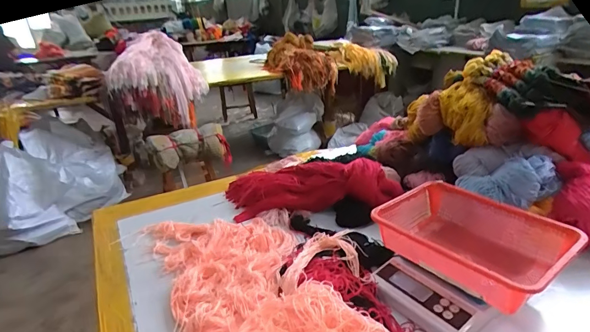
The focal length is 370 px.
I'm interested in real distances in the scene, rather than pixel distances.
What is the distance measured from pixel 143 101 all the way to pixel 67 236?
852 mm

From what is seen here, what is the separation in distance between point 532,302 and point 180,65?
2.039 meters

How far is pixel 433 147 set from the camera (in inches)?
33.90

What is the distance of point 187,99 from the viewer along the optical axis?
2014 millimetres

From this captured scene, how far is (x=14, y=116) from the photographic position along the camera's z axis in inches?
74.17

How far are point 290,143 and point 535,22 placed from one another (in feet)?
5.676

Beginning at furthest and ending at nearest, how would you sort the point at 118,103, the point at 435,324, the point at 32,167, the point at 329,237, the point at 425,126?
the point at 118,103
the point at 32,167
the point at 425,126
the point at 329,237
the point at 435,324

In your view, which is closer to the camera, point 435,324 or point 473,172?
point 435,324

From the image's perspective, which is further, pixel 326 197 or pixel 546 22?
pixel 546 22

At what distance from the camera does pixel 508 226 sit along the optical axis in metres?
0.603

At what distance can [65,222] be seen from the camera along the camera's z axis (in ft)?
6.467

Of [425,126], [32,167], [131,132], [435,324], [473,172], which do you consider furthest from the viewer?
[131,132]

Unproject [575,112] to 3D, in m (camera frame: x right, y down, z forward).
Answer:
(0.533, -0.101, 0.700)

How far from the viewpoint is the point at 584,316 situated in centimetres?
54.2

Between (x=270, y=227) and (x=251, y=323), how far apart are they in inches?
11.30

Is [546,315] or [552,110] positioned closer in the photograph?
[546,315]

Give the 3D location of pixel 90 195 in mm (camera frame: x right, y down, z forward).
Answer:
(-1209, 174, 2185)

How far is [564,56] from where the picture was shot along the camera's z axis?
2228 mm

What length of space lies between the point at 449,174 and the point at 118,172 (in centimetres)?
223.8

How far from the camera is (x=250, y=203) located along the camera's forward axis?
0.818 m

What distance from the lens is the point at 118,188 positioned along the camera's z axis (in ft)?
7.691

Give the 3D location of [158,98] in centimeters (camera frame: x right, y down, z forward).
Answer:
(-75.2, -37.4, 203.2)

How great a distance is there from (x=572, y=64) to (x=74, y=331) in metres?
2.946
